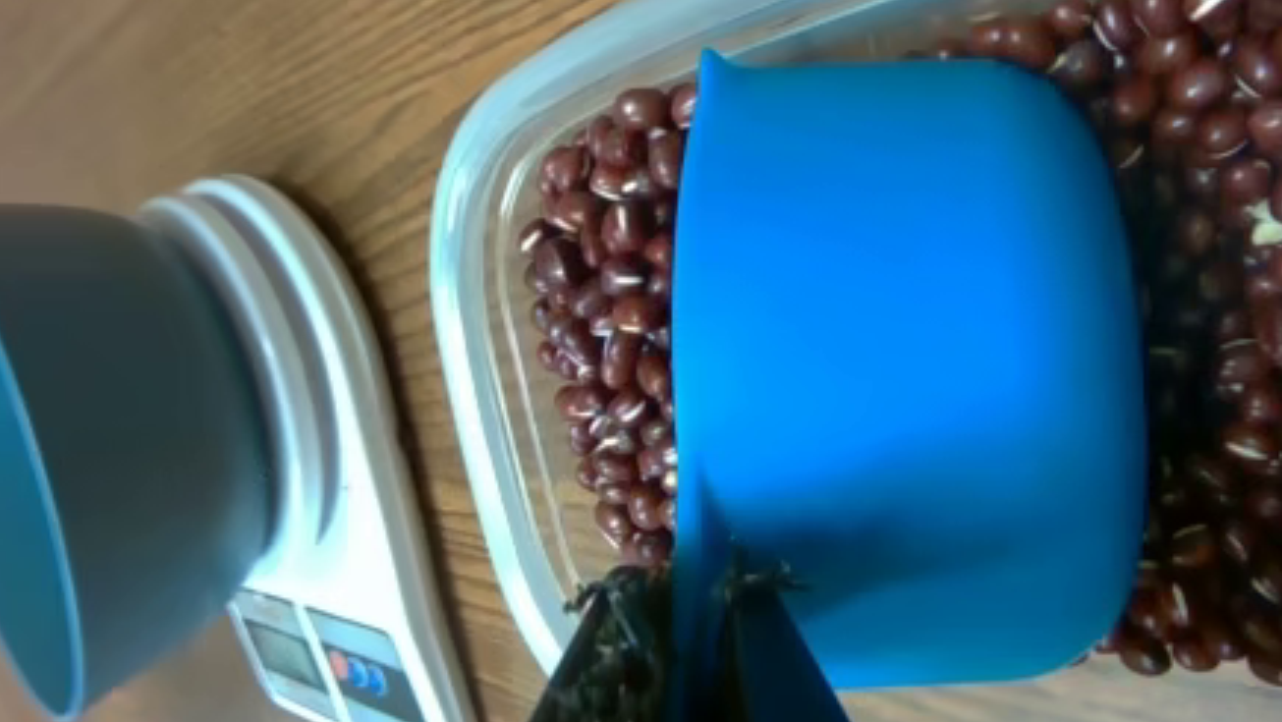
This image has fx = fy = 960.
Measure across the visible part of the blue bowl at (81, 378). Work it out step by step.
Physical size ~ 13.8 cm
Opposite edges: (6, 207), (176, 644)
Size in pixels = sqrt((176 - 6)**2 + (644 - 207)**2) = 469 px
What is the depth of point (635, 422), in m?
0.144
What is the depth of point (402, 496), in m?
0.315
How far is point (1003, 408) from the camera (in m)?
0.093
